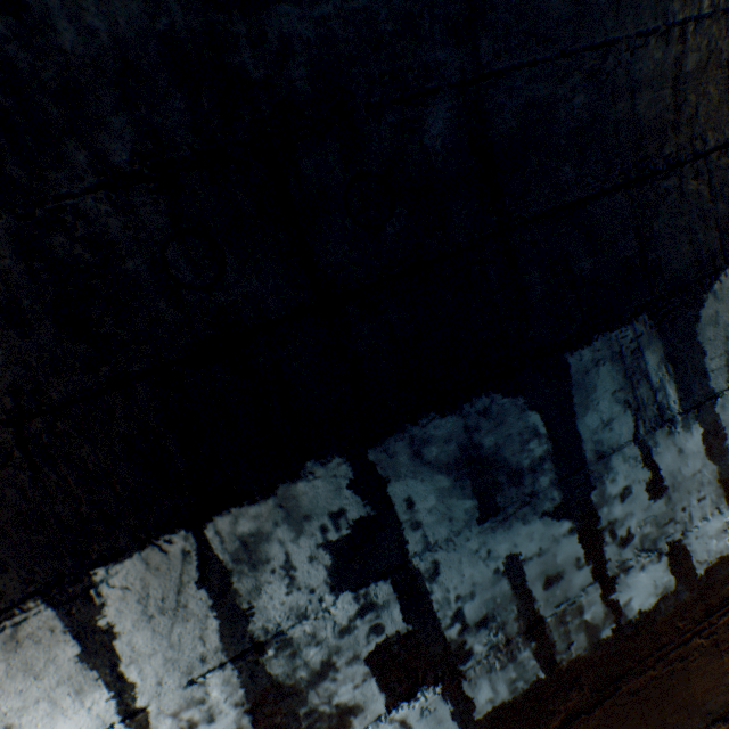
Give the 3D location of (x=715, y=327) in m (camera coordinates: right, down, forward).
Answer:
(1.04, -0.11, 1.08)

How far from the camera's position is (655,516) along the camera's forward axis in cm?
106

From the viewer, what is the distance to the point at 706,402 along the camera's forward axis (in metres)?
1.08

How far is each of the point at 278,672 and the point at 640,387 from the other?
1.19 m

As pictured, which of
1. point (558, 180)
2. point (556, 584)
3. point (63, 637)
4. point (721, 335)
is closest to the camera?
point (63, 637)

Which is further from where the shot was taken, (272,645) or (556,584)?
(556,584)

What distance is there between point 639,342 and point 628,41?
73 centimetres

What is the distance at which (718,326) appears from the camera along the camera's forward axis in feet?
3.54

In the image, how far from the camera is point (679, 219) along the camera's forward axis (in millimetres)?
1026

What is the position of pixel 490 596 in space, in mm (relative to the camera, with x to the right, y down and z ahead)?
(330, 607, 955)

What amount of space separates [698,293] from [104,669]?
176 centimetres

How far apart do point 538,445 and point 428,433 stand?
313 millimetres

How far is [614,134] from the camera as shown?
0.93 m

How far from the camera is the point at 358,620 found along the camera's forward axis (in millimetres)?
881

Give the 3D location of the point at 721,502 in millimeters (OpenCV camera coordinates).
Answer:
(1089, 422, 1111)

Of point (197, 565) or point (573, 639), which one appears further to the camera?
point (573, 639)

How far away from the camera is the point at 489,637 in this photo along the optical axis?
0.96m

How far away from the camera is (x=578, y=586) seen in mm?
1012

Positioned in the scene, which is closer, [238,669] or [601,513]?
[238,669]

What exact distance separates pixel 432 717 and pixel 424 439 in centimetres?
72

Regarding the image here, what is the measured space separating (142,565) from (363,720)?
2.16 ft

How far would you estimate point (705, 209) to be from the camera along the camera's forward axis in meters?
1.04

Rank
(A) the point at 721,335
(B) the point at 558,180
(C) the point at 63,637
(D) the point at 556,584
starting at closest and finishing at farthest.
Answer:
1. (C) the point at 63,637
2. (B) the point at 558,180
3. (D) the point at 556,584
4. (A) the point at 721,335
